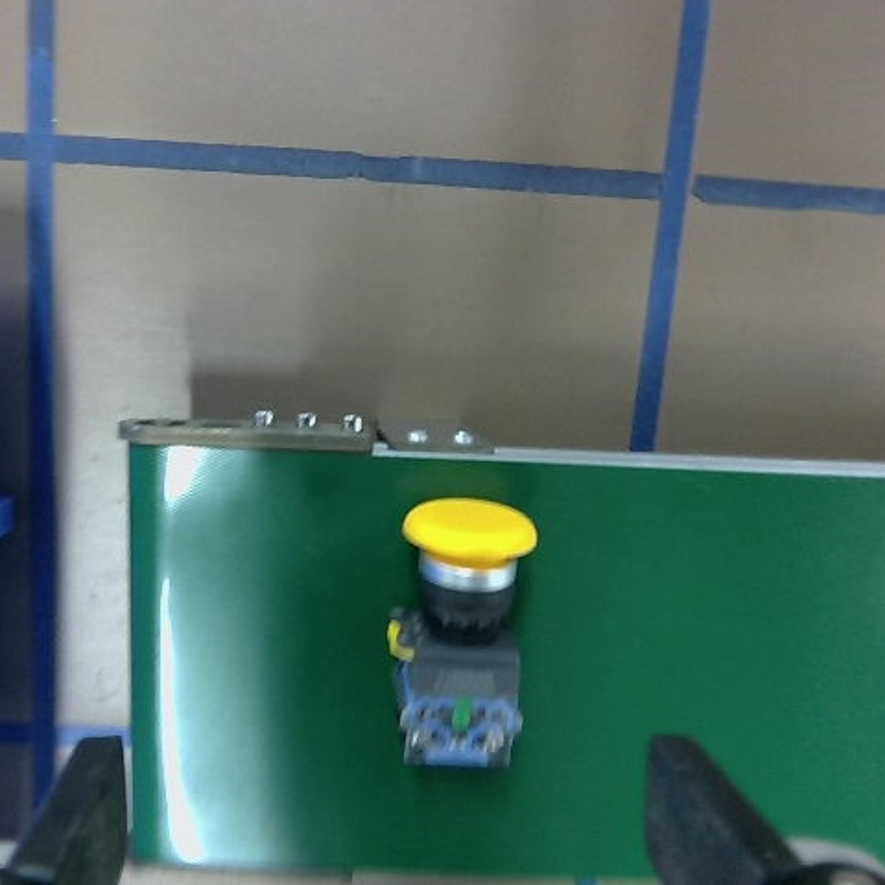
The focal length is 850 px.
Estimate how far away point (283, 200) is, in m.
0.33
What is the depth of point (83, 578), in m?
0.35
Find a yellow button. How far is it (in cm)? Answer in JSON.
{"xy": [472, 533], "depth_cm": 26.5}
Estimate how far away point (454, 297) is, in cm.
33.3
